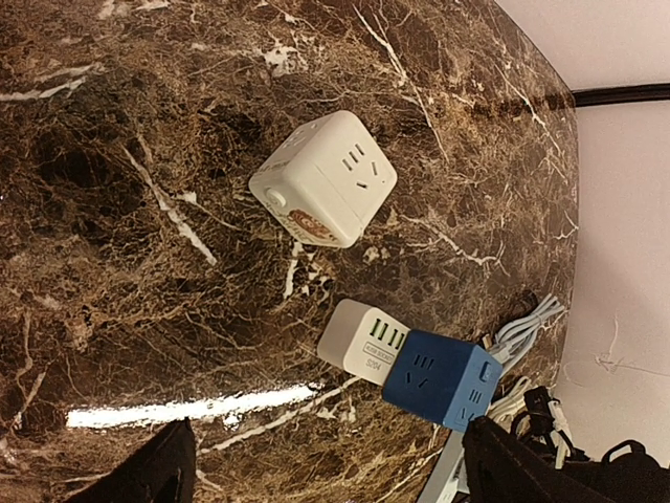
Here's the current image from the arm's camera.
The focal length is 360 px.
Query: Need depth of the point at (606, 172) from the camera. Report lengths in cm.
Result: 61.3 cm or so.
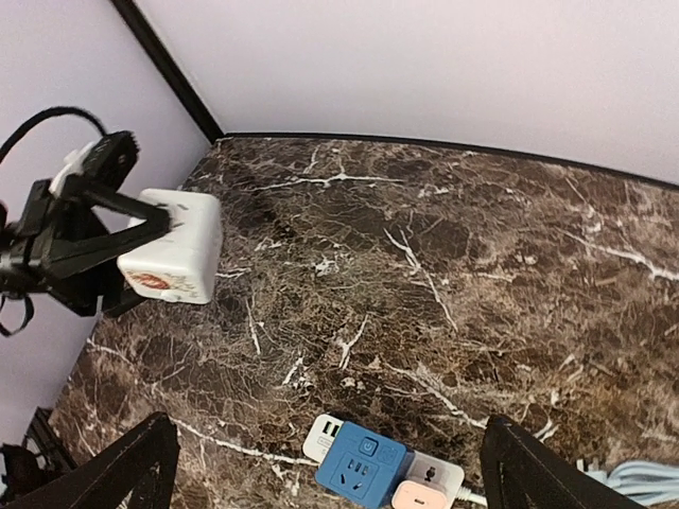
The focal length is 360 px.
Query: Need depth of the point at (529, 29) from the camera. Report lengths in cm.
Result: 33.2 cm or so.
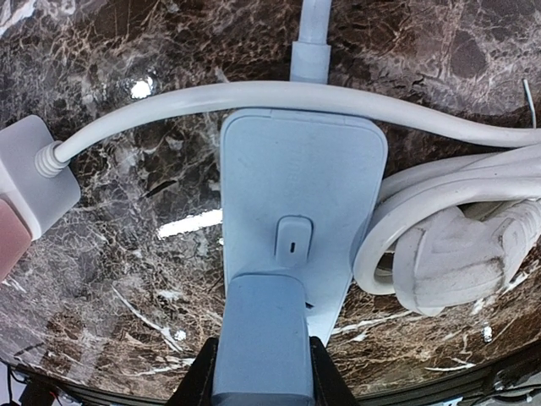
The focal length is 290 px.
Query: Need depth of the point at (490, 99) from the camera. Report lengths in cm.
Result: 7.8 cm or so.
